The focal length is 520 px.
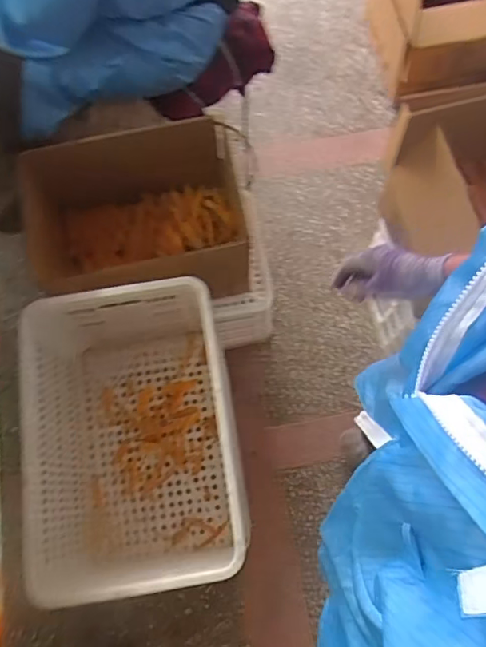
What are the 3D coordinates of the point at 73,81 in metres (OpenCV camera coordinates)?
(-0.342, -0.491, 1.045)

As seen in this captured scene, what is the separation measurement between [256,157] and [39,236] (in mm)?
894

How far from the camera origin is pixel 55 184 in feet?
3.921

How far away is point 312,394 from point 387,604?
1.202m

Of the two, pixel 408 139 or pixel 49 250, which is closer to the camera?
pixel 408 139

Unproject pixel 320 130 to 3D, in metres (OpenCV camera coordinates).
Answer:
(0.289, -0.717, 1.917)

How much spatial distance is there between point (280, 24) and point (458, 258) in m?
1.871

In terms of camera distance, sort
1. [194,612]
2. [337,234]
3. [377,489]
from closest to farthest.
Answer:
[377,489] → [194,612] → [337,234]

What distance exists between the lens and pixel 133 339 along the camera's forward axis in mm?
1240

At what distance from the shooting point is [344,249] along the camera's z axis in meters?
1.694

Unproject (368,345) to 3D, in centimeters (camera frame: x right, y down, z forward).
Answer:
(38.0, 6.6, 156.0)

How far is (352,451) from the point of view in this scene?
140.7 centimetres

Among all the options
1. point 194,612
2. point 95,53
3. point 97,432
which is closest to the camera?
point 95,53

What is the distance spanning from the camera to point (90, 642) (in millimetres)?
1324

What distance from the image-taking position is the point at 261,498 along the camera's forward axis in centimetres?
141.1

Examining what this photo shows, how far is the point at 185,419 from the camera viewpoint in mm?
1189

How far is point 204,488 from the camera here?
44.73 inches

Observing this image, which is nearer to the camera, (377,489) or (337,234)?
(377,489)

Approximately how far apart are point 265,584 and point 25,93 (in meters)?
1.278

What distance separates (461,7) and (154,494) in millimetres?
1850

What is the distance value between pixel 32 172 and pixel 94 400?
1.744 feet

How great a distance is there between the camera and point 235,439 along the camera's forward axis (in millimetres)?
890
